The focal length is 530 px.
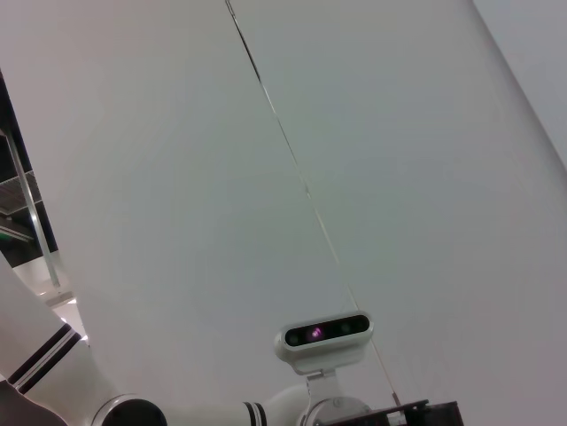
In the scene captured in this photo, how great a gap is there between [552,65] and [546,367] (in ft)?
1.407

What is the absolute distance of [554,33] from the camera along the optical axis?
2.468 ft

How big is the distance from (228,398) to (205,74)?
501mm

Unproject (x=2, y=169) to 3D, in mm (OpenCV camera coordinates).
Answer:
(-1357, -214, 2559)

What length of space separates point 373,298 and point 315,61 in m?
0.387

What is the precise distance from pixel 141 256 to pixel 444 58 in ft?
1.858

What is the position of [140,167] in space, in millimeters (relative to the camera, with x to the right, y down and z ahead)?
(-233, -74, 841)

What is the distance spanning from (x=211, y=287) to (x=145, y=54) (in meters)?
0.396

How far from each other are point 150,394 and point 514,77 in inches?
28.78

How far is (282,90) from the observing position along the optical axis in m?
0.861

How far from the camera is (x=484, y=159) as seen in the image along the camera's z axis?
823mm

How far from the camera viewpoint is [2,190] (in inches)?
104.43

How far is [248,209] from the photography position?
82.4 centimetres

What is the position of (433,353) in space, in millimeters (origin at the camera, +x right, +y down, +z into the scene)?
(207, 200, 777)

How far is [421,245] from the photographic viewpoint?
2.635 ft

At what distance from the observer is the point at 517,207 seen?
31.69 inches

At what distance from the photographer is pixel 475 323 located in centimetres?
78.1

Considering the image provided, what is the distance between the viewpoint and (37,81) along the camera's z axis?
34.52 inches
